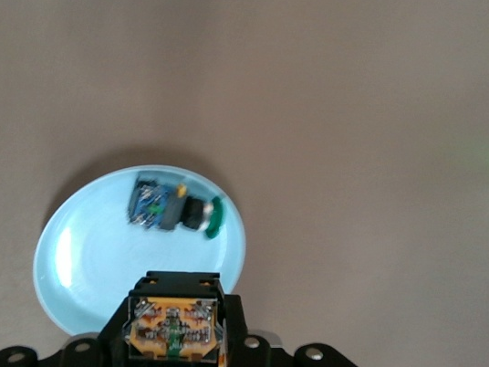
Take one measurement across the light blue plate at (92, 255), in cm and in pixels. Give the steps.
Physical size ≈ 17.9 cm
Edges: (34, 273), (237, 212)
Apparent size = sqrt((237 - 34)^2 + (273 - 212)^2) = 212 px
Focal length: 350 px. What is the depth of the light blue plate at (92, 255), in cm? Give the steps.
Distance from the camera = focal length * physical size / apparent size = 350 * 17.9 / 212 = 29.6 cm
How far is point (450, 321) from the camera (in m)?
0.508
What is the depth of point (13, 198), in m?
0.279
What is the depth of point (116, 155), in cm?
29.1
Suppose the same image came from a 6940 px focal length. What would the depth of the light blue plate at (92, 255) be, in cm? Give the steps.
Distance from the camera = focal length * physical size / apparent size = 6940 * 17.9 / 212 = 586.0 cm
